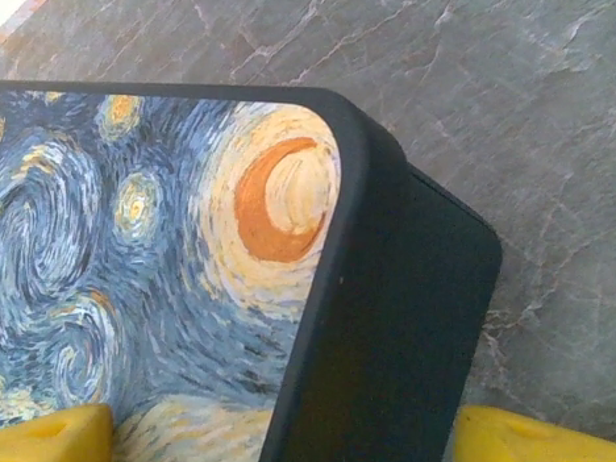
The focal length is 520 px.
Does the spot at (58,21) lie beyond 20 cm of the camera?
Yes
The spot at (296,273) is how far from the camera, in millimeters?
75 mm
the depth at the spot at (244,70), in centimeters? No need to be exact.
21 cm
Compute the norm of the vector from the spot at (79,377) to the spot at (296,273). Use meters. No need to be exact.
0.06 m
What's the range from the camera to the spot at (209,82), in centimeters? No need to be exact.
22 cm
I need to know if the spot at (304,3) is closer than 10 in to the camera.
Yes
